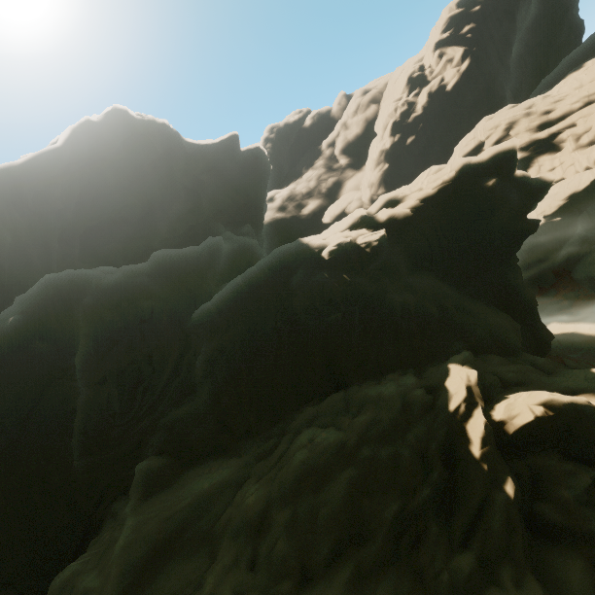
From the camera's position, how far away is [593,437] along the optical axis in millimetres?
11236

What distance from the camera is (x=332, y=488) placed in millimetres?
11951

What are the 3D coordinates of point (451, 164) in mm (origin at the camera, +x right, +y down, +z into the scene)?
(11416, -9858, 23133)

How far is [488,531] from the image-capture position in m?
9.60

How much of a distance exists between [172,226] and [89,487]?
29.0 meters

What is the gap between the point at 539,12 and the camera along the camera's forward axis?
201 ft

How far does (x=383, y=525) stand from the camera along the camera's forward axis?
10513mm

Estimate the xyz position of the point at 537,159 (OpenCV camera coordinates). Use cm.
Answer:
(2944, -1694, 3847)

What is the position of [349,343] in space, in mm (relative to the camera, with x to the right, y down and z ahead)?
(3026, 2686, 18241)

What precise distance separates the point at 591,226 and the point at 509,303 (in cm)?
2358

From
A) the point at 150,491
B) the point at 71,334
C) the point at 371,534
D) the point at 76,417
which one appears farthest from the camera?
the point at 71,334

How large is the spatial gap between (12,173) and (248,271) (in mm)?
30613

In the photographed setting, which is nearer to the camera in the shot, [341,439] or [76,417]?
[341,439]

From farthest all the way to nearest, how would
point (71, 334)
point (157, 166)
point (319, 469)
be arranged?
point (157, 166) > point (71, 334) > point (319, 469)

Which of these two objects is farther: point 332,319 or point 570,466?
point 332,319

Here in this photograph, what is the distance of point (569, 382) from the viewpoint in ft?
42.8

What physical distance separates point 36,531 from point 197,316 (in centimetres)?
1453

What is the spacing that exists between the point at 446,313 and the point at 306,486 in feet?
41.0

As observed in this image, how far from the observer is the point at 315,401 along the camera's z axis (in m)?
17.9

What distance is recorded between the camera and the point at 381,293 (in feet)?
60.6

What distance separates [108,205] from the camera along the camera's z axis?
111 ft

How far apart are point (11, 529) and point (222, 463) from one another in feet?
38.8

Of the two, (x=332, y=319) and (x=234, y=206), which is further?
(x=234, y=206)
